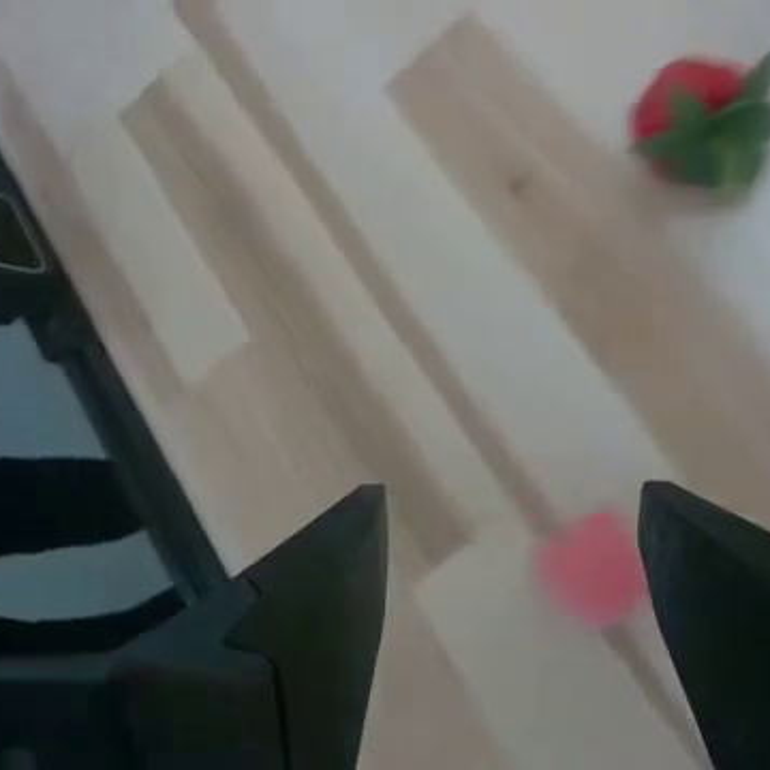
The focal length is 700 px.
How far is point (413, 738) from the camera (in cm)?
21.8
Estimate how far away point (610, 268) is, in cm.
20.6
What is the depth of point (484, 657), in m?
0.213
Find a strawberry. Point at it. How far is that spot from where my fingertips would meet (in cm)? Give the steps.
Where the fingertips would meet: at (517, 508), depth ≈ 10.9 cm
Strawberry: at (706, 114), depth ≈ 17.1 cm
Ahead = object depth - fingertip depth = 17.1 - 10.9 = 6.2 cm
Right of the fingertips ≈ 5.3 cm
Down from the fingertips ≈ -8.7 cm
Total distance = √(ahead² + right² + down²) = √(6.2² + 5.3² + (-8.7)²) = 11.9 cm
